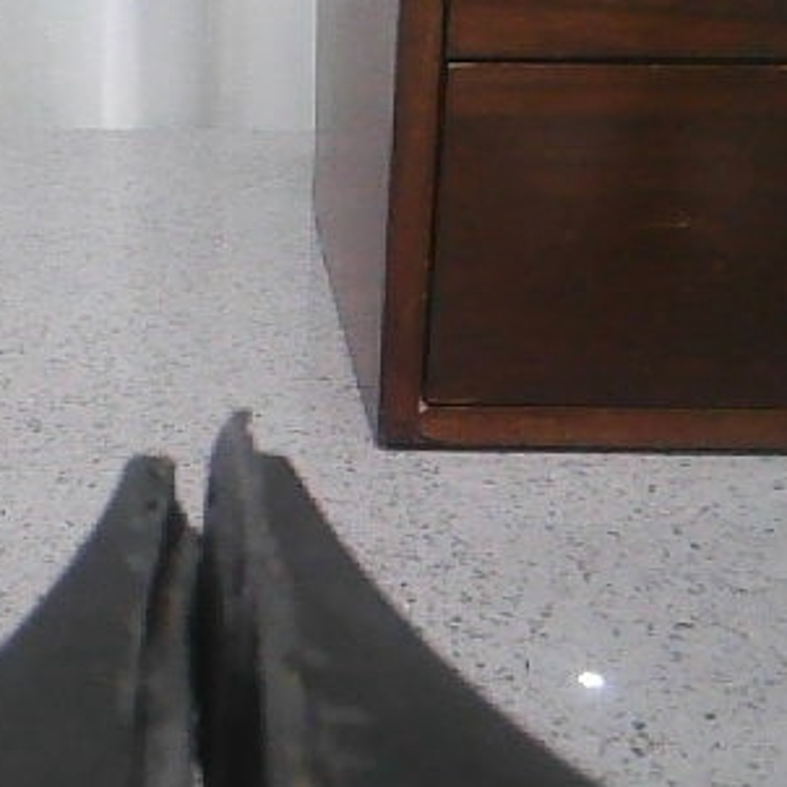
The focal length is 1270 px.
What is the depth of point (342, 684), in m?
0.07
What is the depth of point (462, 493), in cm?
35.4
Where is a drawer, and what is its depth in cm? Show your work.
Location: (671, 235)
Edge pixels: (734, 408), (738, 66)
Size in the image = √((738 − 734)² + (408 − 66)²) = 342 px
Actual size ≈ 10.0 cm
Depth = focal length × actual size / size in the image = 1270 × 10.0 / 342 = 37.1 cm
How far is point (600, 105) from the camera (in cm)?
34.7
